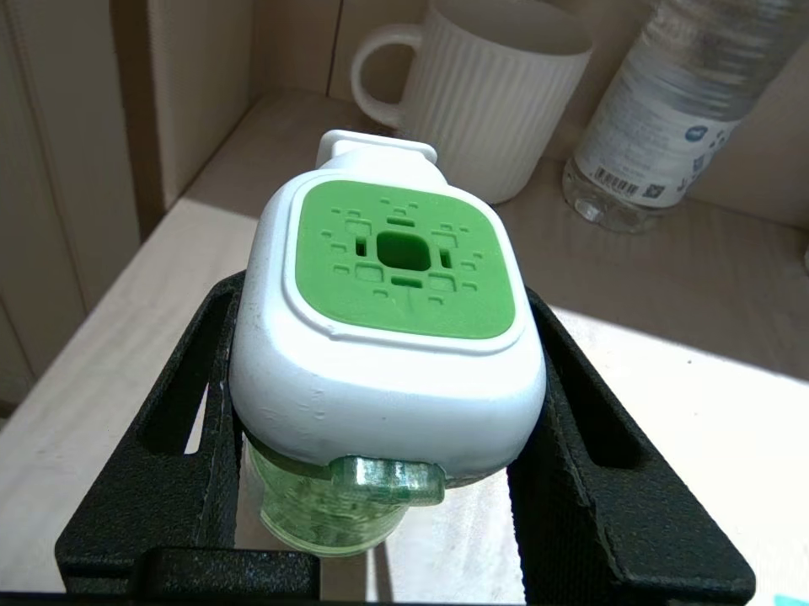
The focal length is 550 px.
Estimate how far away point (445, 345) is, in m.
0.070
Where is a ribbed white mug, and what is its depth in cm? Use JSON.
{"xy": [502, 49], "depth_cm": 25.8}
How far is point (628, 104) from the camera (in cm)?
28.9
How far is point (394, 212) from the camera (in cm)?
8.5
